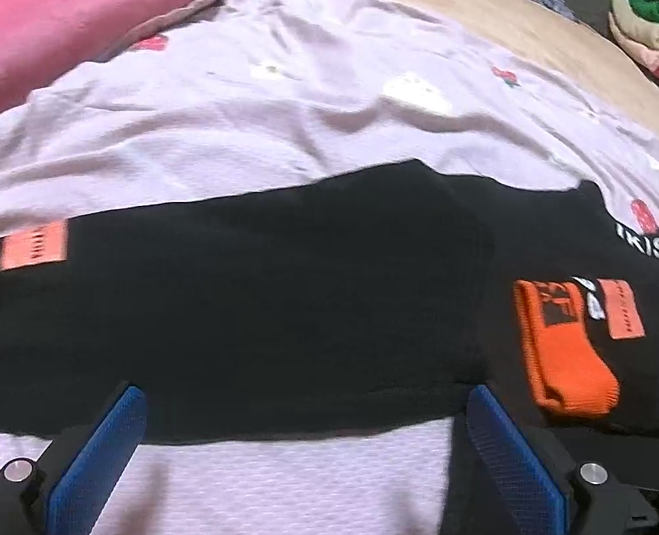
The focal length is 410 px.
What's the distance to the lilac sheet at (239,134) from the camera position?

Depth: 0.257 m.

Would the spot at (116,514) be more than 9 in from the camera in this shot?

No

